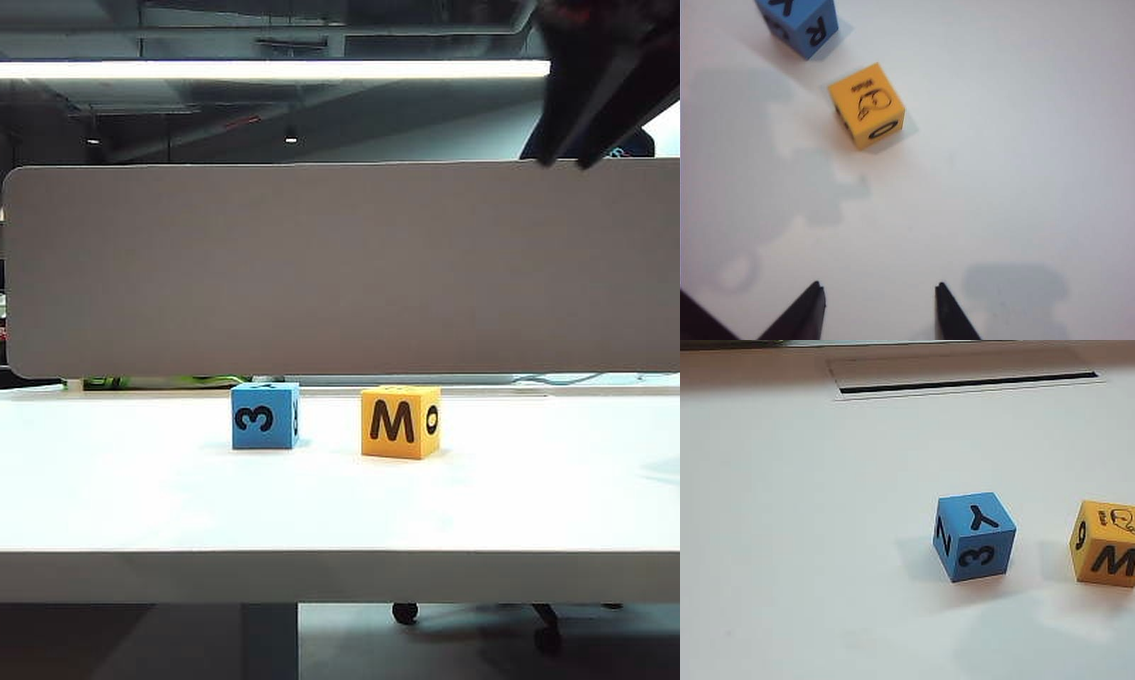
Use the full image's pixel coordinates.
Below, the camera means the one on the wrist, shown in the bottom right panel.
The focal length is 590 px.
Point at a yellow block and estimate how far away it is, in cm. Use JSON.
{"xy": [1109, 542], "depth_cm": 47.5}
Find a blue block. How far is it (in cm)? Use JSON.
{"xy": [975, 538], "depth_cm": 46.1}
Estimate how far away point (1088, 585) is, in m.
0.499
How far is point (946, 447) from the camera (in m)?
0.645
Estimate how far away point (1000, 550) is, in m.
0.479
